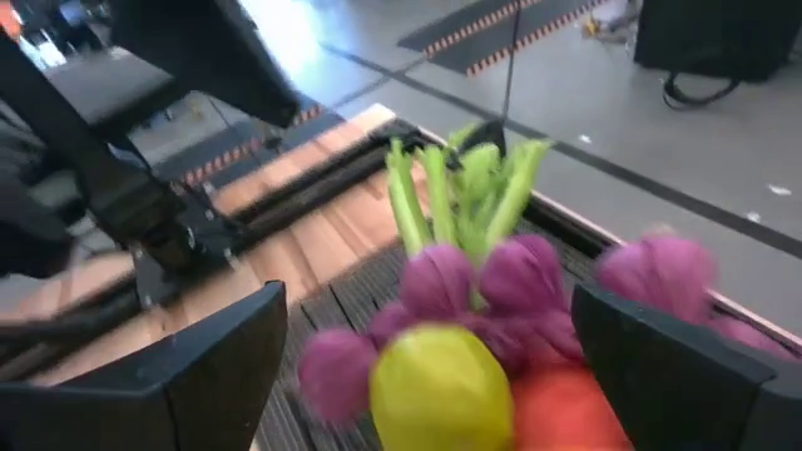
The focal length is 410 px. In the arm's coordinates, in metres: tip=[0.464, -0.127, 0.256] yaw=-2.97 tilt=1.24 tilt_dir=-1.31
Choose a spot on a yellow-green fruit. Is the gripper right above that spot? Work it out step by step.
Yellow-green fruit: at (437, 383)
Where the gripper would land: below the picture
Error right in the picture: about -0.015 m
Error up in the picture: about 0.020 m
Picture right, in the arm's axes = (cos(yaw), sin(yaw)) = (cos(-2.97), sin(-2.97)) = (-0.985, -0.171)
Picture up, in the arm's axes = (-sin(yaw), cos(yaw)) = (0.171, -0.985)
Move = error right * picture right + error up * picture up = -0.015 * (-0.985, -0.171) + 0.020 * (0.171, -0.985) = (0.018, -0.017) m
Goal = tip + move = (0.464, -0.127) + (0.018, -0.017) = (0.482, -0.144) m
Distance to move = sqrt(0.018^2 + (-0.017)^2) = 0.025 m
Lined up (within 0.02 m)? 0.025 >= 0.02, so no
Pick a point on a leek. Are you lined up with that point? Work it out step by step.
Leek: at (475, 196)
Where the gripper would land: below the picture
Error right in the picture: about 0.023 m
Error up in the picture: about 0.197 m
Picture right, in the arm's axes = (cos(yaw), sin(yaw)) = (cos(-2.97), sin(-2.97)) = (-0.985, -0.171)
Picture up, in the arm's axes = (-sin(yaw), cos(yaw)) = (0.171, -0.985)
Move = error right * picture right + error up * picture up = 0.023 * (-0.985, -0.171) + 0.197 * (0.171, -0.985) = (0.011, -0.198) m
Goal = tip + move = (0.464, -0.127) + (0.011, -0.198) = (0.475, -0.325) m
Distance to move = sqrt(0.011^2 + (-0.198)^2) = 0.198 m
Lined up (within 0.02 m)? 0.198 >= 0.02, so no
